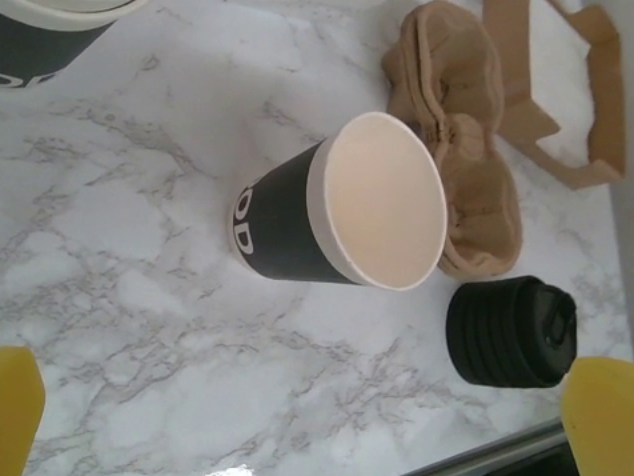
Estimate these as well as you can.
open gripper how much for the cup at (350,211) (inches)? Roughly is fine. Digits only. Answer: 3
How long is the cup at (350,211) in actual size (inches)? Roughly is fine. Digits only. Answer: 4
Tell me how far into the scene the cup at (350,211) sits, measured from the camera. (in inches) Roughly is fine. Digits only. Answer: 13
